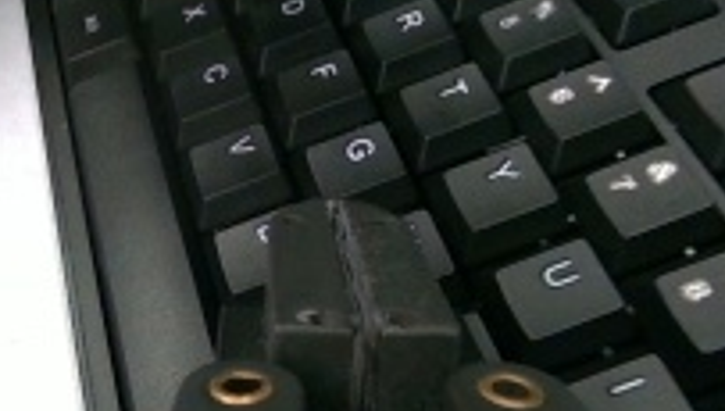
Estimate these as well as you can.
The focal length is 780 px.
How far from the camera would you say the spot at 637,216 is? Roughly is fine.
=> 12 cm
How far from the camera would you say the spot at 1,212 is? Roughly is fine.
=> 16 cm
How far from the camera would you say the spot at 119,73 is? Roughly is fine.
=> 15 cm
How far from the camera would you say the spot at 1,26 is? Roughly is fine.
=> 19 cm
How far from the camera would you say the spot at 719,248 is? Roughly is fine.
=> 12 cm
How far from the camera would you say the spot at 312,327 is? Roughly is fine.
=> 7 cm
